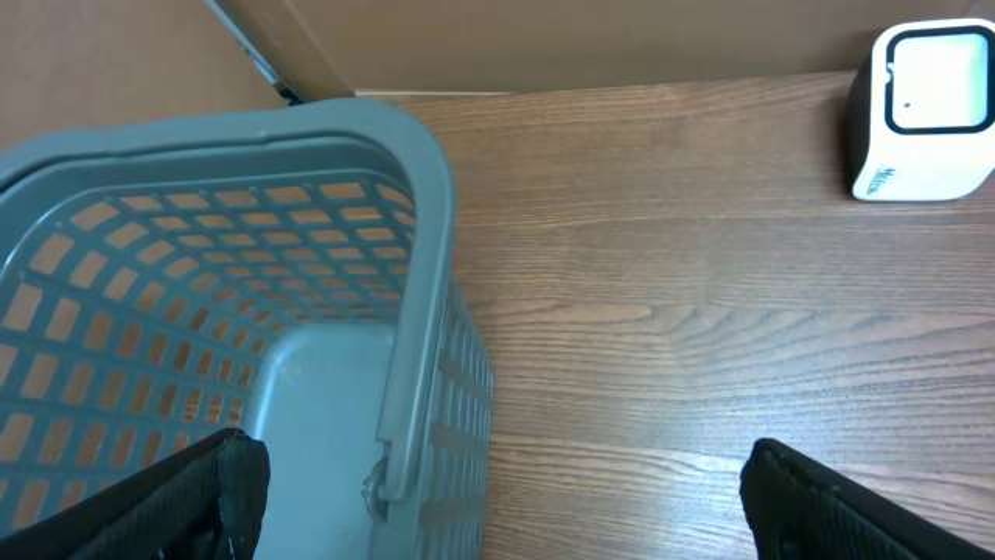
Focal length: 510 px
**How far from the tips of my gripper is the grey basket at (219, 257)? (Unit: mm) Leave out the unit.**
351

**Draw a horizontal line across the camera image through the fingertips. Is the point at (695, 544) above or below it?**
below

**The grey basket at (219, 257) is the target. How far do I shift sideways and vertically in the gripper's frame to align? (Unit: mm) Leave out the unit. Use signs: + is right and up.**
(-207, -76)

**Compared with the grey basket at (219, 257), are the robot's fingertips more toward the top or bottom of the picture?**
bottom

